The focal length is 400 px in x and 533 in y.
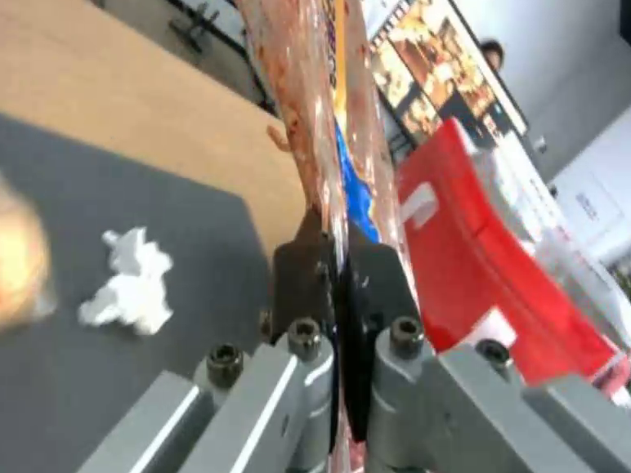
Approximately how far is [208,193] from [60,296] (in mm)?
255

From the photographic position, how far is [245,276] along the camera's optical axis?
515mm

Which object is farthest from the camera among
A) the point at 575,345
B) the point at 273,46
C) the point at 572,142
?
the point at 572,142

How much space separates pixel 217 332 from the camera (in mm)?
426

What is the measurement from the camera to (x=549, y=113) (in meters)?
5.13

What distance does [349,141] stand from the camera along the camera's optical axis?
14.7 centimetres

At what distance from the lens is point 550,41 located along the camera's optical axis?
180.49 inches

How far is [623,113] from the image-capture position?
15.543ft

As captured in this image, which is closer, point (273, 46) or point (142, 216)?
point (273, 46)

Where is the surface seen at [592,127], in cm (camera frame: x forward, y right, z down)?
(494.0, 332.8, -98.7)

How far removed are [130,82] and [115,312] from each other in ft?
1.04

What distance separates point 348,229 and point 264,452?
0.228ft

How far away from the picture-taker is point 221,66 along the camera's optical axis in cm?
291.4

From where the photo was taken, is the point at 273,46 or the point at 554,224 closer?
the point at 273,46

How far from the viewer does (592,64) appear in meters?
5.01

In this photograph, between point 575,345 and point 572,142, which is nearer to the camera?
point 575,345

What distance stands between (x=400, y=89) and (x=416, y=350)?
150.9 cm

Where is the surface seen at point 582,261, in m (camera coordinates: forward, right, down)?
(0.525, 0.341, 0.024)

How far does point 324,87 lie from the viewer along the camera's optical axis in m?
0.13

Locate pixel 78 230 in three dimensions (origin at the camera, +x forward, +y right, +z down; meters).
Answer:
(0.362, -0.223, -0.004)

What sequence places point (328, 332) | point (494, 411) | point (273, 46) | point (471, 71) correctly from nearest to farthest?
point (494, 411), point (328, 332), point (273, 46), point (471, 71)

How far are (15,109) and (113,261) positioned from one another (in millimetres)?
159

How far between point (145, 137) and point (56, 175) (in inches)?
5.73
